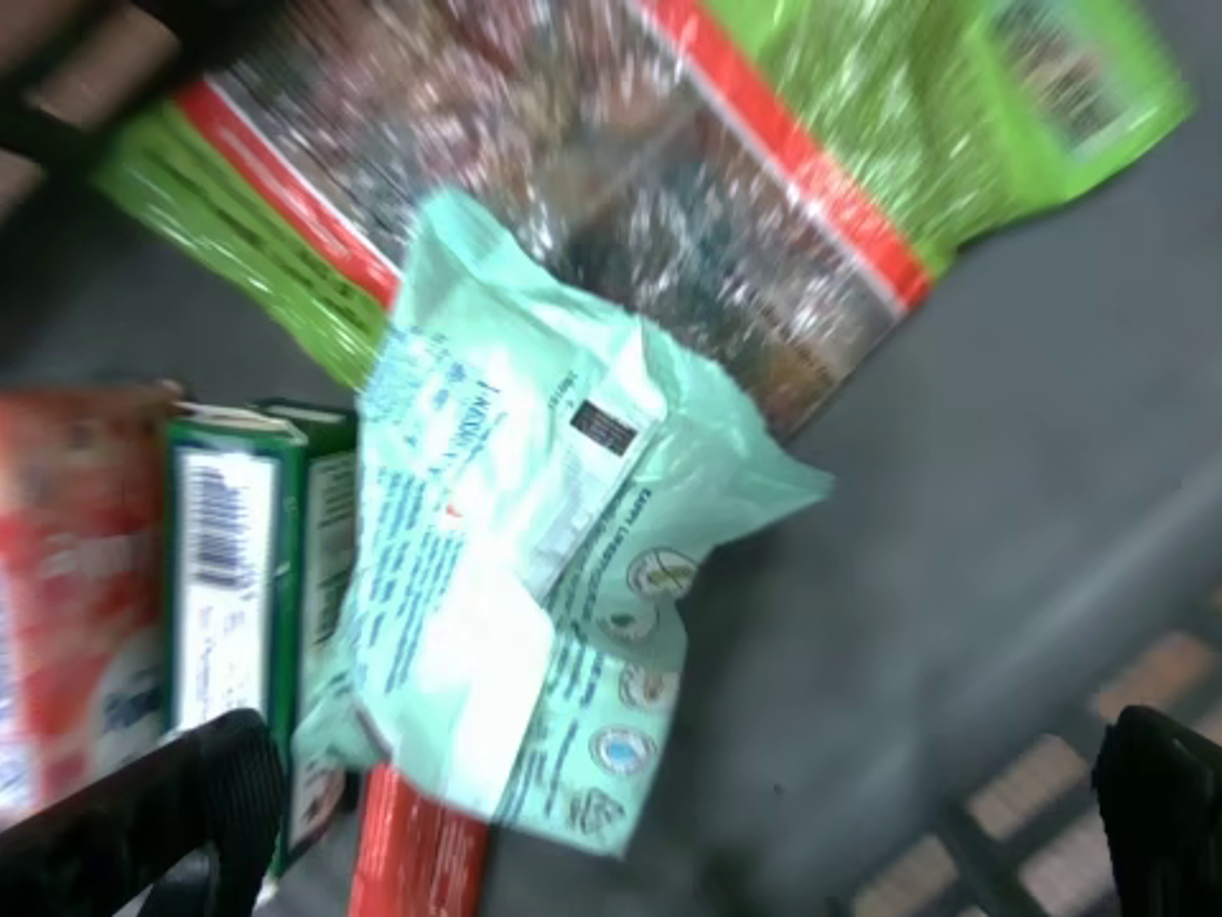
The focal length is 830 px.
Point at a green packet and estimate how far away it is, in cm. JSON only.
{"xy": [571, 457], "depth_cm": 13.3}
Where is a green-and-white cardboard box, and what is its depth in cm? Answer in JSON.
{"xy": [266, 459], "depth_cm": 15.4}
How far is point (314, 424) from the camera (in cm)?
16.2
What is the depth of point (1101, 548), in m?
0.197
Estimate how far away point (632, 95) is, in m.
0.157
